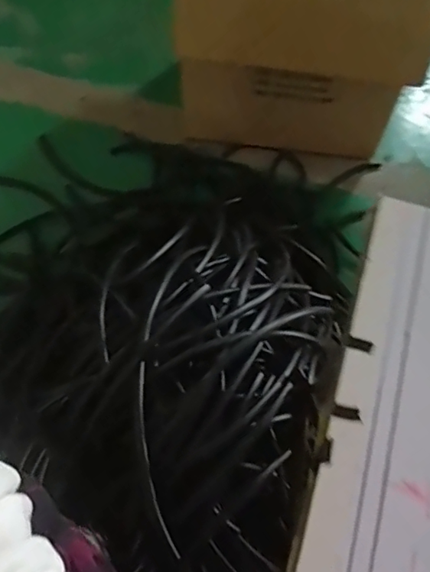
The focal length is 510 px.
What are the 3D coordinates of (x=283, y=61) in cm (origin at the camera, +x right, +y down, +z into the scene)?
(14.4, -47.3, 105.9)

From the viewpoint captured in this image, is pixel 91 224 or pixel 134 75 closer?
pixel 91 224

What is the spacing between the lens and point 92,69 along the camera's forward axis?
153.7cm

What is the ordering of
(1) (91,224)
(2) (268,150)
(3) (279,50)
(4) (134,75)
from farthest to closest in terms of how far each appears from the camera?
(4) (134,75) > (2) (268,150) > (1) (91,224) > (3) (279,50)

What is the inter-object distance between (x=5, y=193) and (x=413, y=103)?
3.662 feet

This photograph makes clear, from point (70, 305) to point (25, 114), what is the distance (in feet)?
2.236

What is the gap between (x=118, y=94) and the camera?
1374 millimetres

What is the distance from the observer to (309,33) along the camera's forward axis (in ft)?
3.310

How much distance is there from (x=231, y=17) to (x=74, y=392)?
0.765 m

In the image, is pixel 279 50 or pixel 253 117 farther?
pixel 253 117

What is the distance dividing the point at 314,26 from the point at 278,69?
0.110m

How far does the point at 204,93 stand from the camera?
1192 millimetres

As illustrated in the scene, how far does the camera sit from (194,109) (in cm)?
125.5

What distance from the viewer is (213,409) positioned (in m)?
0.661

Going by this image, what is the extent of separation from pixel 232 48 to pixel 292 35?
0.127 m

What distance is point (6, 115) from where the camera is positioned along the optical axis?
1375 mm

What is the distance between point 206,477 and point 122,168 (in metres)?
0.844

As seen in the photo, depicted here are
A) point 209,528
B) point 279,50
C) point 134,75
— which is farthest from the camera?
point 134,75

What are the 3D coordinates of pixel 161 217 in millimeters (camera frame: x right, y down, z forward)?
(-124, -158, 1167)

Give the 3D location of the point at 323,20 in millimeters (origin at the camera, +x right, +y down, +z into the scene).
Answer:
(211, -518, 978)

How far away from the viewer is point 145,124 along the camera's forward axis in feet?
4.451

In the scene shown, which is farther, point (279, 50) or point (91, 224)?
point (91, 224)

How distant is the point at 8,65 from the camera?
145.2cm
